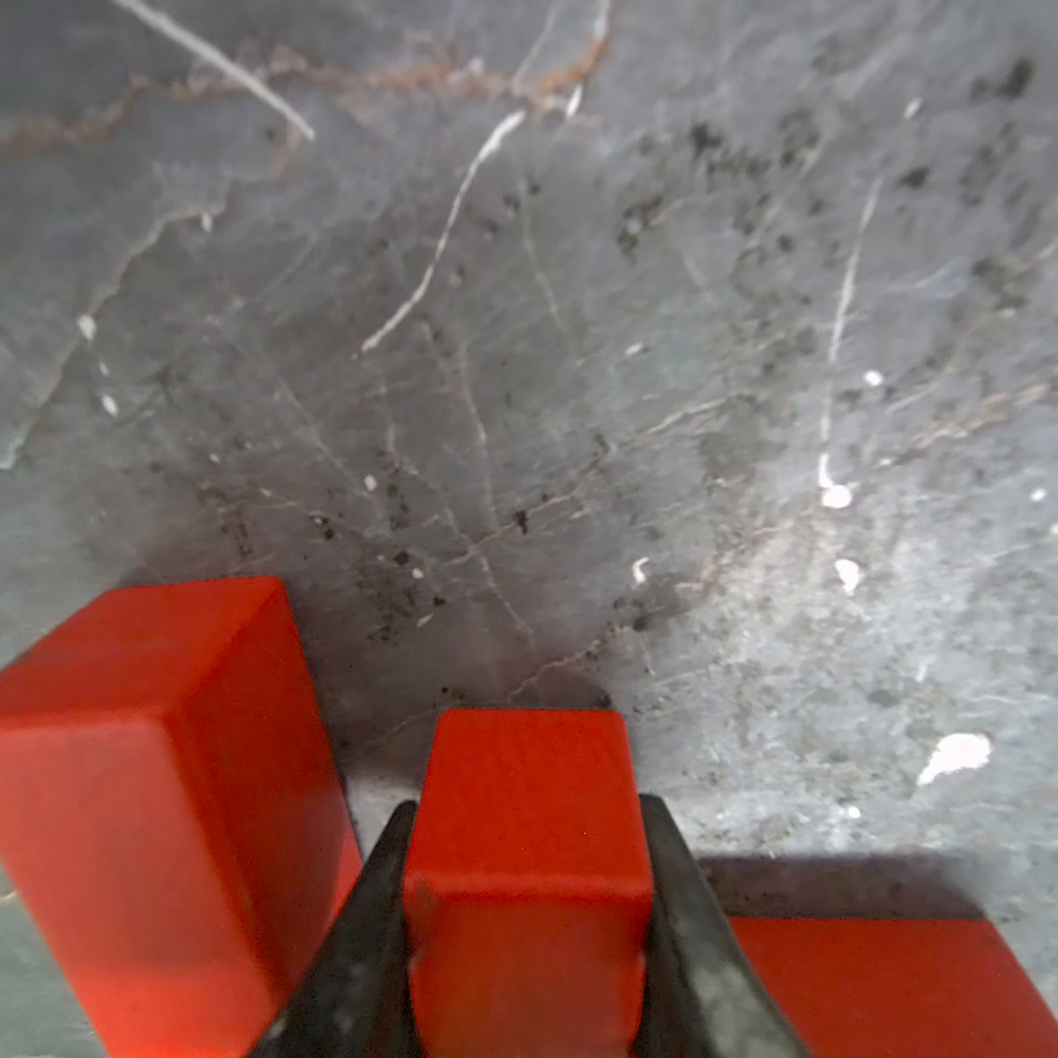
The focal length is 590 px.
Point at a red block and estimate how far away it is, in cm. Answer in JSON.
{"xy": [138, 755], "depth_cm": 6.5}
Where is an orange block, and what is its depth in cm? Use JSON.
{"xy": [879, 989], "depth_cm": 9.9}
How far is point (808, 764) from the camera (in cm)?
9.8
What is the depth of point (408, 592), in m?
0.090
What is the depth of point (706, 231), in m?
0.071
